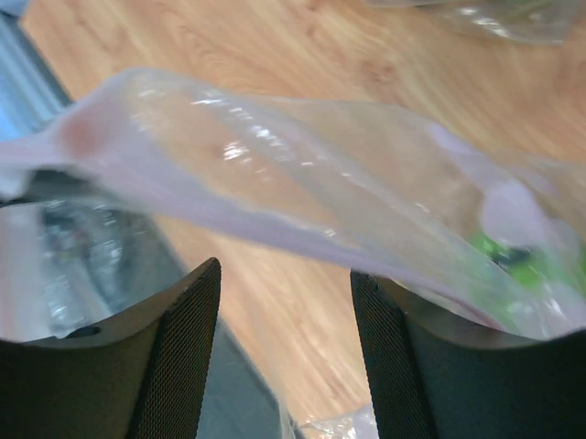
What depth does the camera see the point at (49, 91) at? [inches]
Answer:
It's about 17.9 in away.
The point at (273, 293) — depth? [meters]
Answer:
The depth is 0.346 m.
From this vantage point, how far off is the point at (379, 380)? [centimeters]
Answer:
It's roughly 10.6 cm from the lens.
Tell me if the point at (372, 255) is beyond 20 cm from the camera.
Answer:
Yes.
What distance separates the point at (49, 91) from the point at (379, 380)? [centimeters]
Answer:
approx 53.2 cm
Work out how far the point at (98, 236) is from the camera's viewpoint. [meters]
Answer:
The depth is 0.434 m.
